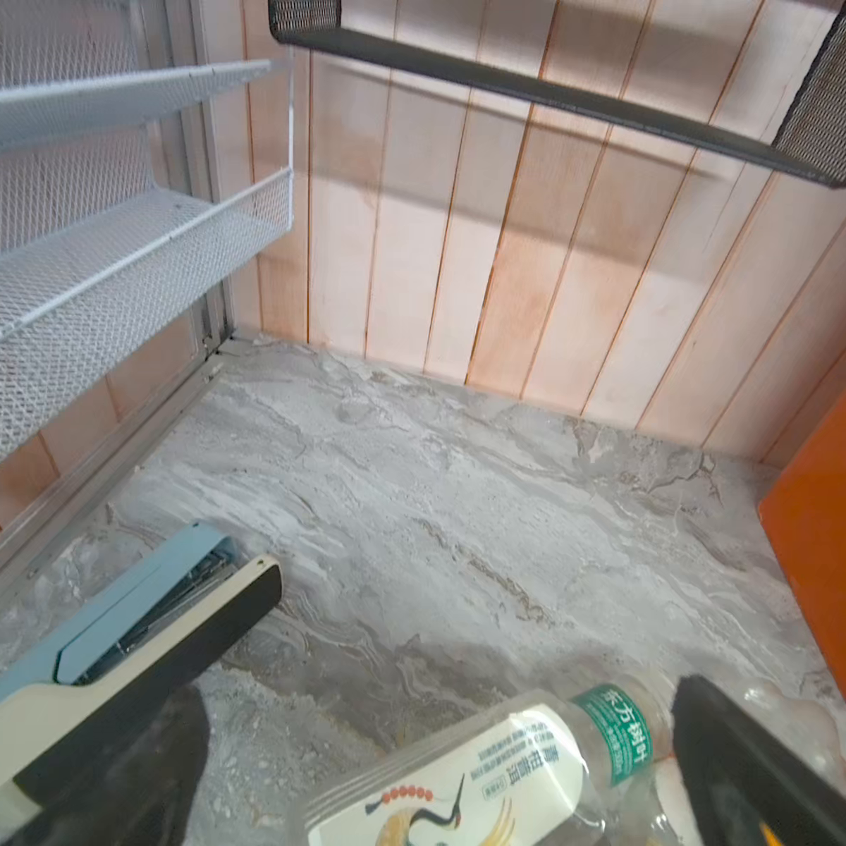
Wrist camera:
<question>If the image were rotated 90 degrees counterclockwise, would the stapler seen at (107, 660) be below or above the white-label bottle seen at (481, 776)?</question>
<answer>below</answer>
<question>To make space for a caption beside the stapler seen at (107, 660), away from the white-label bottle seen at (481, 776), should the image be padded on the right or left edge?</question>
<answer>left</answer>
